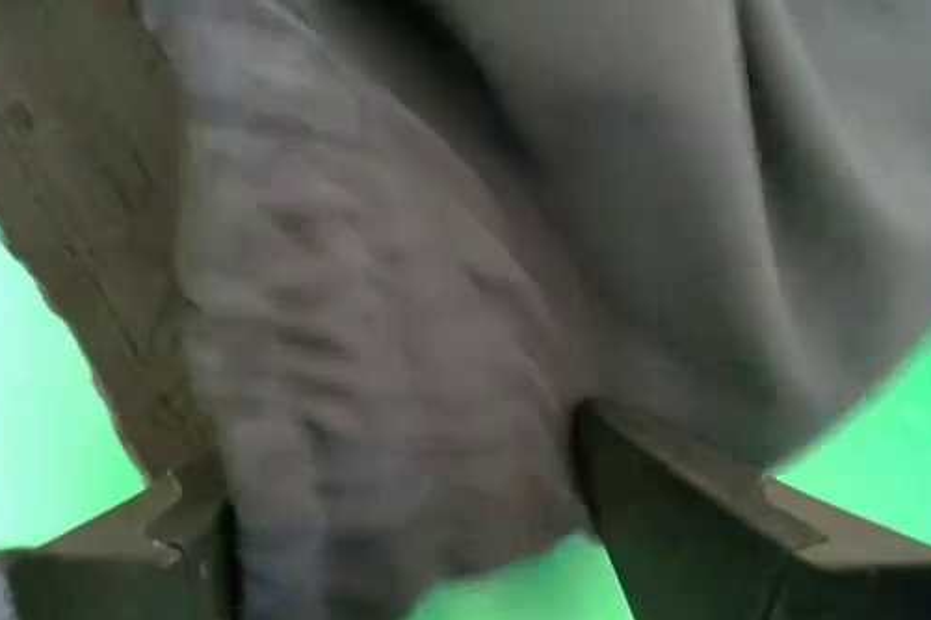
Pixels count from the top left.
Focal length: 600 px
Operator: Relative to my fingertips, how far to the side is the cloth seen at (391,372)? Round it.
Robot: Left: 1 centimetre
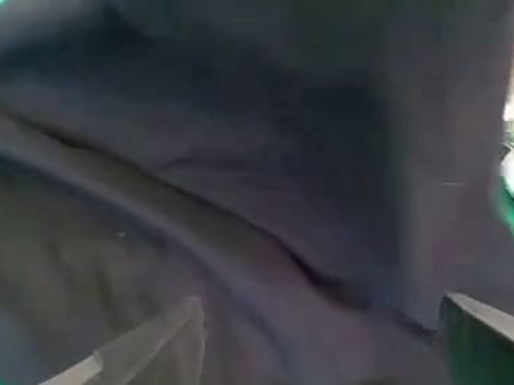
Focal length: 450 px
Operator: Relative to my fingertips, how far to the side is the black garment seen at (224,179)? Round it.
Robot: Left: 4 centimetres
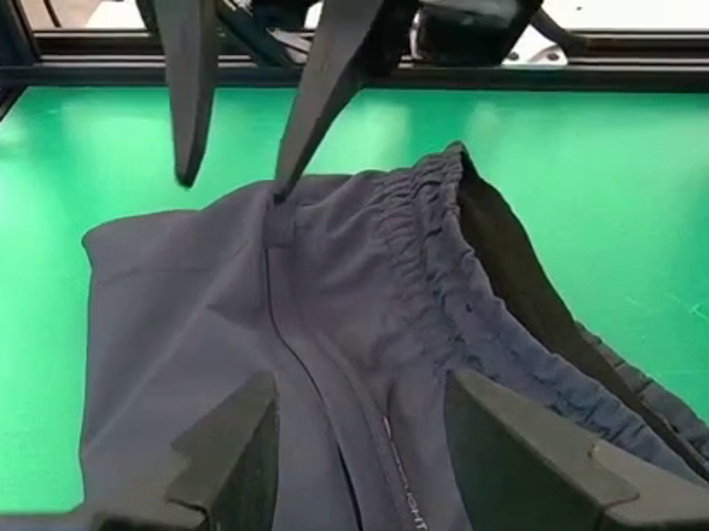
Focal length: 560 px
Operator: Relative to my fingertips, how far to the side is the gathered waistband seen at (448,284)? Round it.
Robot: Right: 5 centimetres
